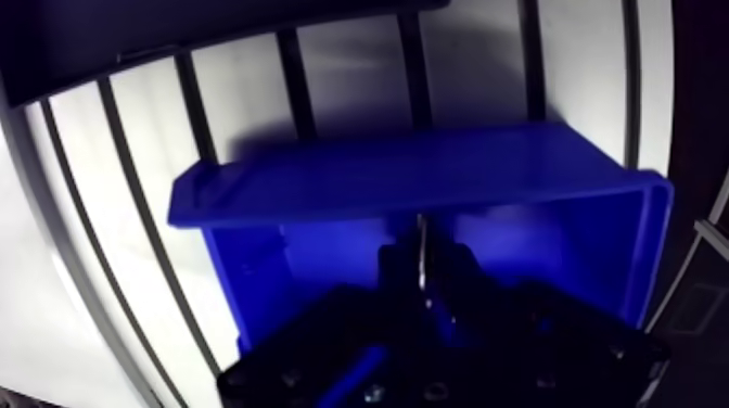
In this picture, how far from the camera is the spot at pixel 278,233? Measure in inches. 7.7 inches
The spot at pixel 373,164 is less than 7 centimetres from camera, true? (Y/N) N
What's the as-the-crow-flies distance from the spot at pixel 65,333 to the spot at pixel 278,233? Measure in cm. 20.9 centimetres
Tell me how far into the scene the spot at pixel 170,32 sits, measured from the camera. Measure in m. 0.158 metres
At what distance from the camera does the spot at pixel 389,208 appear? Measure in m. 0.111 metres
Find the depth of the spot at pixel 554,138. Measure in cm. 14.1 centimetres
